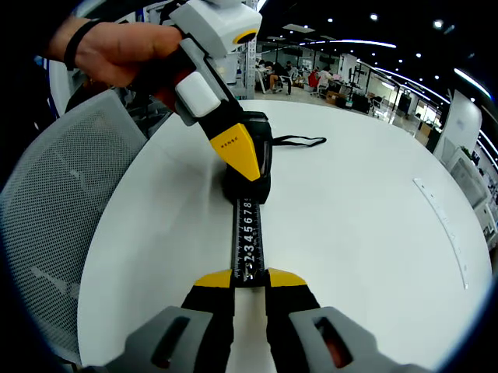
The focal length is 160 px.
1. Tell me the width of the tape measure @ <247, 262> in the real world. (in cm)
I'd say 2.4 centimeters.
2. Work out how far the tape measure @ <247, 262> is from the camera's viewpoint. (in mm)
I'd say 118 millimeters.
